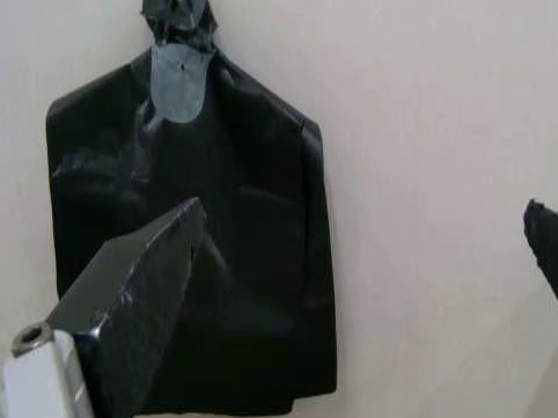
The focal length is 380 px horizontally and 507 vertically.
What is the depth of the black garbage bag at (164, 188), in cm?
43.7
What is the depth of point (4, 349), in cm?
56.0
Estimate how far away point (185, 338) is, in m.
0.47
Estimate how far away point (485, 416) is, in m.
0.57
